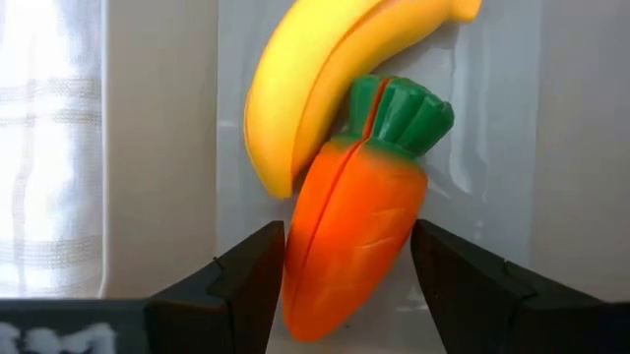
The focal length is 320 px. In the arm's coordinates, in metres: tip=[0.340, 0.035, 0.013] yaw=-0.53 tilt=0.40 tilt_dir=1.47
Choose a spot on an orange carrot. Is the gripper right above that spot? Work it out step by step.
Orange carrot: pixel (350, 226)
Where the gripper would land: (347, 233)
Error right in the picture ≈ 0.002 m
Error up in the picture ≈ 0.006 m
Picture right, in the arm's axes = (cos(yaw), sin(yaw)) = (cos(-0.53), sin(-0.53)) = (0.863, -0.506)
Picture up, in the arm's axes = (-sin(yaw), cos(yaw)) = (0.506, 0.863)
Move = error right · picture right + error up · picture up = 0.002 · (0.863, -0.506) + 0.006 · (0.506, 0.863) = (0.005, 0.004) m
Goal = tip + move = (0.340, 0.035) + (0.005, 0.004) = (0.345, 0.039) m
Distance to move = √(0.005² + 0.004²) = 0.006 m
Lined up (within 0.02 m)? 0.006 < 0.02, so yes
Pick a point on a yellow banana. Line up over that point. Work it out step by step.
Yellow banana: pixel (306, 88)
Where the gripper would land: (347, 233)
Error right in the picture ≈ -0.011 m
Error up in the picture ≈ 0.046 m
Picture right, in the arm's axes = (cos(yaw), sin(yaw)) = (cos(-0.53), sin(-0.53)) = (0.863, -0.506)
Picture up, in the arm's axes = (-sin(yaw), cos(yaw)) = (0.506, 0.863)
Move = error right · picture right + error up · picture up = -0.011 · (0.863, -0.506) + 0.046 · (0.506, 0.863) = (0.014, 0.045) m
Goal = tip + move = (0.340, 0.035) + (0.014, 0.045) = (0.354, 0.080) m
Distance to move = √(0.014² + 0.045²) = 0.047 m
Lined up before the move (within 0.02 m)? 0.047 ≥ 0.02, so no
